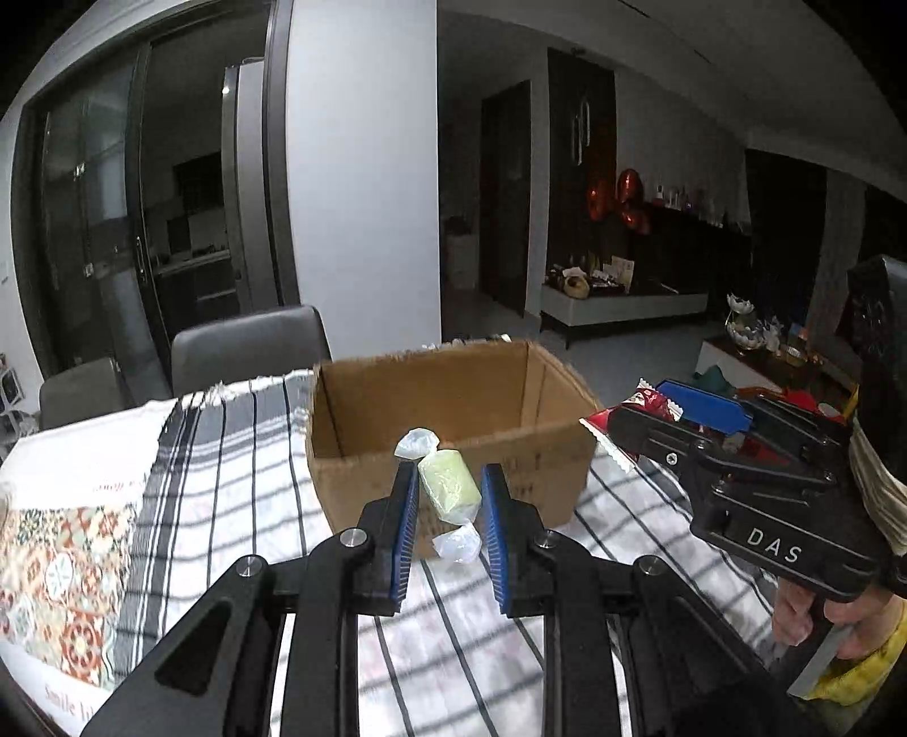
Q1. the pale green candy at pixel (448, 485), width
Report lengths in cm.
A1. 1.7 cm.

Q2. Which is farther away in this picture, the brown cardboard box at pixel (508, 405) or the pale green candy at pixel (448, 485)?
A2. The brown cardboard box.

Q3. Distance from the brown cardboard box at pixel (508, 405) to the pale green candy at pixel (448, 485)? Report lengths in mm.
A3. 299 mm.

